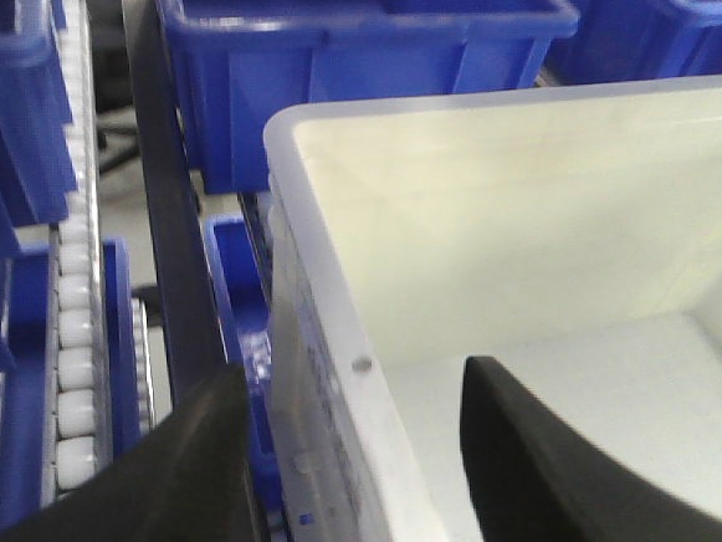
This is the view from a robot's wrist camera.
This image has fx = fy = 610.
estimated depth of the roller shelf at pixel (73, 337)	45.4 cm
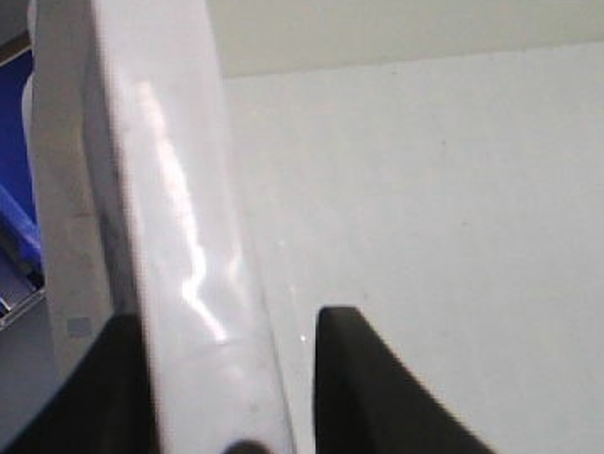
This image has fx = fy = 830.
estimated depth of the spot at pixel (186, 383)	10.1 cm
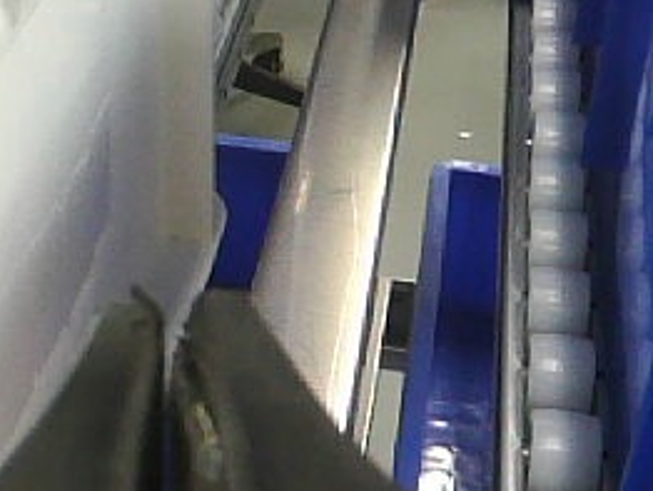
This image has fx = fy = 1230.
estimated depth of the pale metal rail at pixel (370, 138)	48.2 cm
